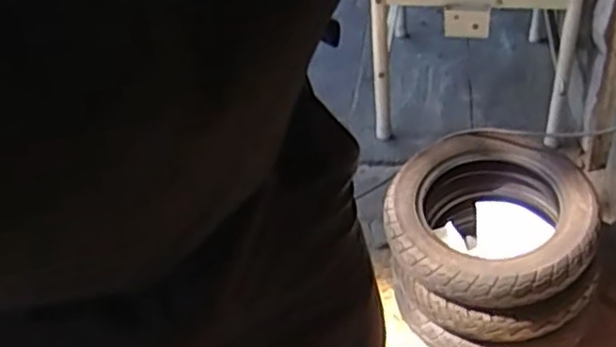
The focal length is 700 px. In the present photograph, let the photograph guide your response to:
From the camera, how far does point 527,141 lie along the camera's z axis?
1.33m

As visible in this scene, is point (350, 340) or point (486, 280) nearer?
point (350, 340)

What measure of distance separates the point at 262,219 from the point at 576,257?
0.81 m

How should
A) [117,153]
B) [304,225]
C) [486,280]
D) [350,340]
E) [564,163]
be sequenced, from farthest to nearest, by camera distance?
1. [564,163]
2. [486,280]
3. [350,340]
4. [304,225]
5. [117,153]

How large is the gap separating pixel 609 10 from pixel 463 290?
0.62 metres

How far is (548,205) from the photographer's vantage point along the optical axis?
1.24 meters

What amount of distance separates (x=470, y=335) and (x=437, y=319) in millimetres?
62

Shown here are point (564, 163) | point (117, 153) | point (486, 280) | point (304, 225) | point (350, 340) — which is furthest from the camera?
point (564, 163)

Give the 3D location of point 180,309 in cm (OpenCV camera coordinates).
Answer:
(-7.9, 8.5, 45.6)

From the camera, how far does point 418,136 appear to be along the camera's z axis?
5.324 ft

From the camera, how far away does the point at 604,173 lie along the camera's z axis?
1.47 m

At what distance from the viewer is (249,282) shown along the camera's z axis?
47.8 cm

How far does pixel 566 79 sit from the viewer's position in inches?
57.73

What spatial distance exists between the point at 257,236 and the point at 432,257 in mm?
720

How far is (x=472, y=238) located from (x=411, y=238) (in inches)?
8.08

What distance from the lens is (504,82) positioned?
6.009ft

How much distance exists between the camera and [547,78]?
5.814ft

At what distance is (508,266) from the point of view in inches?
43.55

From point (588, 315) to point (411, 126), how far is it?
60.7cm

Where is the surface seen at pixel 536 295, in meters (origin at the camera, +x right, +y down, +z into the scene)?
(0.369, 0.198, 1.106)

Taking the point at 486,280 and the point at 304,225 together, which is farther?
the point at 486,280

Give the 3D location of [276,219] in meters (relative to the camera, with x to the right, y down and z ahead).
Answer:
(-0.021, 0.031, 0.485)
